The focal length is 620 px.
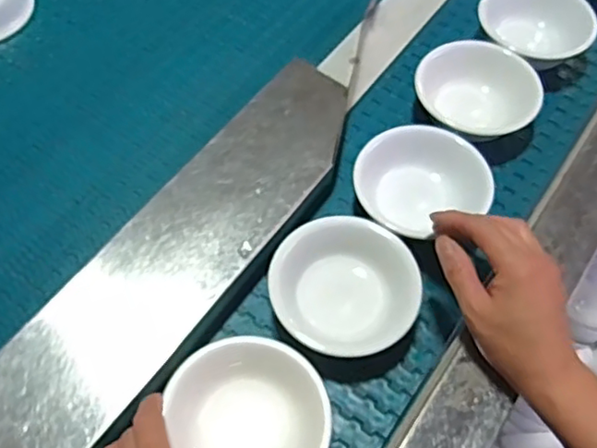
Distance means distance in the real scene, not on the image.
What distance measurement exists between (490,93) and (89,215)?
0.388 meters

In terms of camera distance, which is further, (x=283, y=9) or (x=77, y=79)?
(x=283, y=9)

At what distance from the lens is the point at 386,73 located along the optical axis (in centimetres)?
63.3

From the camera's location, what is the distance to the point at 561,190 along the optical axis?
519mm

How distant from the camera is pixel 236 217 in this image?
19.39 inches

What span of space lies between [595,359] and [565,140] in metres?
0.613

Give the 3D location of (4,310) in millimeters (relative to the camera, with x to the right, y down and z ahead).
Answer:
(-239, 70, 491)

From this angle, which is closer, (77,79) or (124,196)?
(124,196)

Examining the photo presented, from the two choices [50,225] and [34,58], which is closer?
[50,225]

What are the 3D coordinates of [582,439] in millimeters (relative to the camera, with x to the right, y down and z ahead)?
(174, 132, 386)

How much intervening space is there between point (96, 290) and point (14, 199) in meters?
0.156

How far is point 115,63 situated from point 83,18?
7.8 cm

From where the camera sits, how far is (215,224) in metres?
0.489

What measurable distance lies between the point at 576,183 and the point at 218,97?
33.7cm

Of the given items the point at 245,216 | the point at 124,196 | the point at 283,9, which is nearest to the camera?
the point at 245,216

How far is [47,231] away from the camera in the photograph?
52.9 cm

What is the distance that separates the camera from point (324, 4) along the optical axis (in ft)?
2.250

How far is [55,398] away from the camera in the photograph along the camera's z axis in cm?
41.6

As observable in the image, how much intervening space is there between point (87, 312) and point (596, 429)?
13.67 inches

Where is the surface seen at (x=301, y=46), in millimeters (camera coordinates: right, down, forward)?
(2, -186, 650)

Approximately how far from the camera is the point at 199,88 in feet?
2.035

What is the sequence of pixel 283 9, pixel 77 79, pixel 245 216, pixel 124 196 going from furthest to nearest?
1. pixel 283 9
2. pixel 77 79
3. pixel 124 196
4. pixel 245 216

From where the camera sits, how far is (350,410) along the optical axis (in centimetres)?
46.4
